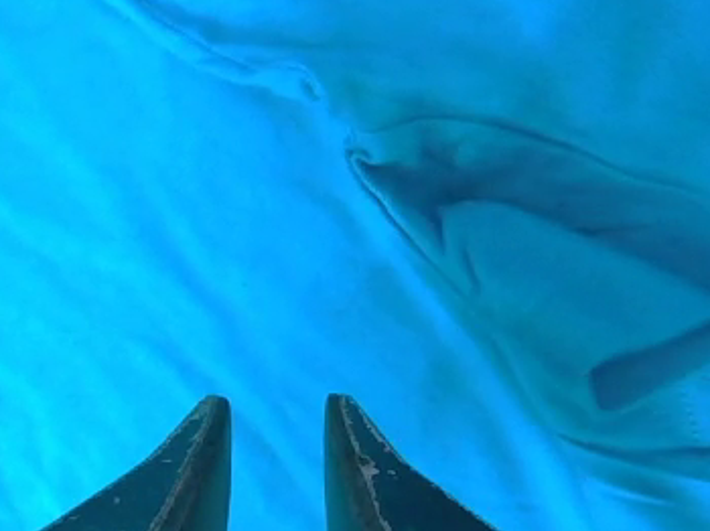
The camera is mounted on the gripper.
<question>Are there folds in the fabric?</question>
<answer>Yes, the fabric has visible folds.</answer>
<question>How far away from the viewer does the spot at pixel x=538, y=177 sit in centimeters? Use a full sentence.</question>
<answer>From where the picture was taken, the spot at pixel x=538, y=177 is about 17.2 cm away.</answer>
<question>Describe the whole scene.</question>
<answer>Bright blue fabric, possibly a piece of clothing, fills the view. A seam runs diagonally across it, with darker, shadowed folds on the right and a smoother, lighter area on the left. Two dark gripper fingertips reach in from the bottom edge, with a gap between them.</answer>
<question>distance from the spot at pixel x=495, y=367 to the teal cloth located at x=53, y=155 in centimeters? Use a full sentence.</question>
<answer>The distance of the spot at pixel x=495, y=367 from the teal cloth located at x=53, y=155 is about 12.3 cm.</answer>
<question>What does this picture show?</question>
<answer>A close-up of bright blue fabric with seams and folds, with the two dark tips of a gripper at the bottom edge.</answer>
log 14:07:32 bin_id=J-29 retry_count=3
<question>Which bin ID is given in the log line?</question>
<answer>J-29</answer>
